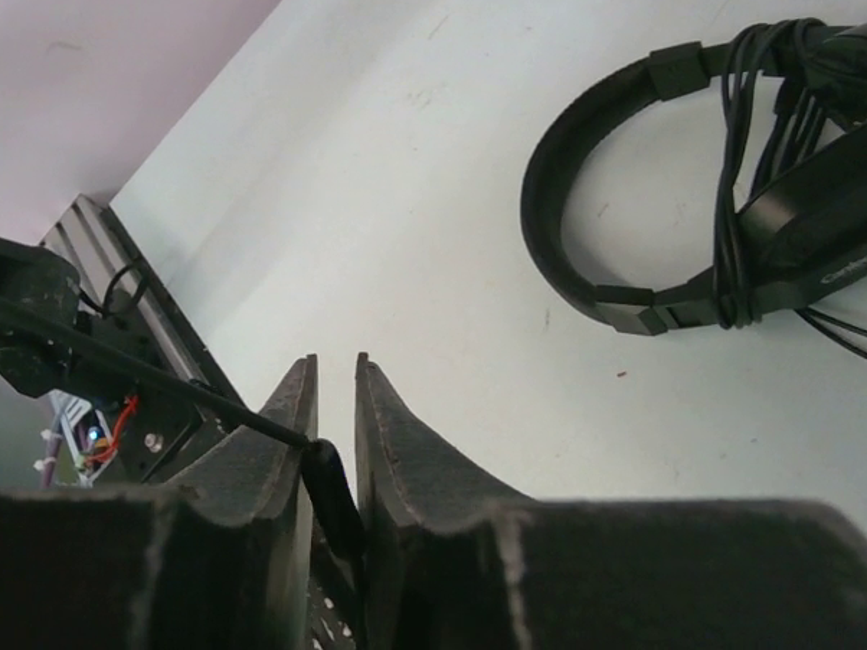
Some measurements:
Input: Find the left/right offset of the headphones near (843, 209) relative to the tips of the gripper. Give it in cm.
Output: Right 18.4cm.
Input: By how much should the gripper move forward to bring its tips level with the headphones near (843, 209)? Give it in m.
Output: 0.086m.
